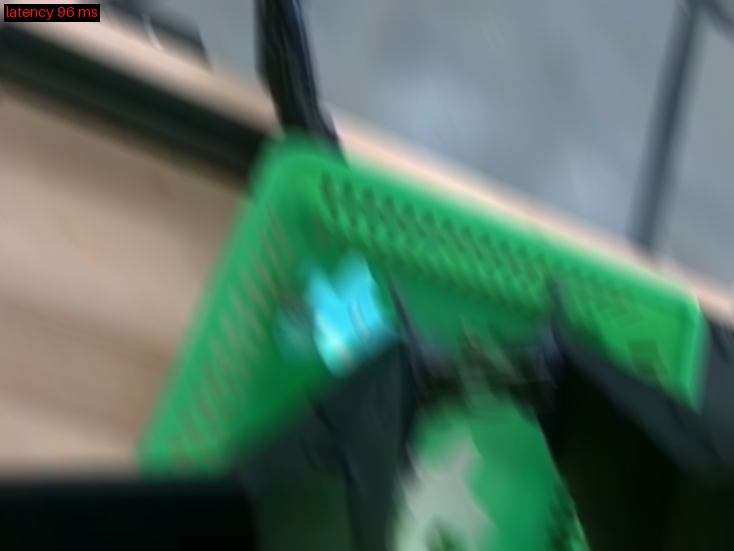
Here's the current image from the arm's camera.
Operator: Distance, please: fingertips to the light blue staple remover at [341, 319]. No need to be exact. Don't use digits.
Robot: nine centimetres
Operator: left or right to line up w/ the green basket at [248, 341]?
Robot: left
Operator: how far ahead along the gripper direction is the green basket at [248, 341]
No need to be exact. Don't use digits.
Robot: six centimetres
